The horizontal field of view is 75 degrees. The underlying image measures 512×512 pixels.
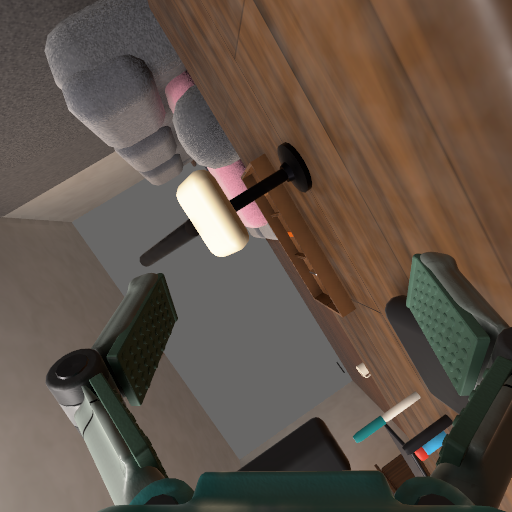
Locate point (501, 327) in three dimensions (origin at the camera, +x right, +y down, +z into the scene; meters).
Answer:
(0.066, 0.019, 0.089)

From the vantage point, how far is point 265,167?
1.975ft

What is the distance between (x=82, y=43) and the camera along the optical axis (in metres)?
1.228

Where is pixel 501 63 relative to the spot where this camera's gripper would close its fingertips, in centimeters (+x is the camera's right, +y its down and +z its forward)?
(11.0, -10.9, 2.9)

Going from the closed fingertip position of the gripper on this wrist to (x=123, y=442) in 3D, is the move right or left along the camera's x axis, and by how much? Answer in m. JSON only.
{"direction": "left", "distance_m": 0.042}

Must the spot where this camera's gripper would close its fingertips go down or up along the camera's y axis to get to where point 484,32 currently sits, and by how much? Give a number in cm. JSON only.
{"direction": "up", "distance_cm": 12.3}

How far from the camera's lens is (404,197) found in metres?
0.297

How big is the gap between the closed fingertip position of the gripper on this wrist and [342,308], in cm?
54.0

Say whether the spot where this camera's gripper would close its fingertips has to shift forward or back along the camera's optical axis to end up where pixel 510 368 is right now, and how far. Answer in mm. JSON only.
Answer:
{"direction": "back", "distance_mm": 58}

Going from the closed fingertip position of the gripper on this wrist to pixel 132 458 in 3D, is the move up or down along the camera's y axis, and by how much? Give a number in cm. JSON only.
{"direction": "down", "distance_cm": 3.1}

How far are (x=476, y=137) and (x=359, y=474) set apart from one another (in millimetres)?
213

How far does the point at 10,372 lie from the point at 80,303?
193.7 cm

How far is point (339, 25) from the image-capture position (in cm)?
24.6

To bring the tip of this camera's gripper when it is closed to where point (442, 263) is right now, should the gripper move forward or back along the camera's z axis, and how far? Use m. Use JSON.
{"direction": "back", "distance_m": 0.022}

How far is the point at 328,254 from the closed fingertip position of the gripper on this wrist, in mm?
487

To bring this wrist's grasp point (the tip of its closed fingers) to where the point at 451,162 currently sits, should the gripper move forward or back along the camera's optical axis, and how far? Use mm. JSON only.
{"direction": "forward", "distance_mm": 90}

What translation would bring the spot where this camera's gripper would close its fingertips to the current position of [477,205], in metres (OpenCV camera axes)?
(0.140, -0.047, 0.092)

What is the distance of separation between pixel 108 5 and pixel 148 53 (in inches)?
7.94

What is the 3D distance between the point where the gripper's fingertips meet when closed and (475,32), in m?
0.162

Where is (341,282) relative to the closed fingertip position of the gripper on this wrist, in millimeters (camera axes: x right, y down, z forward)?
(153, 38, 501)
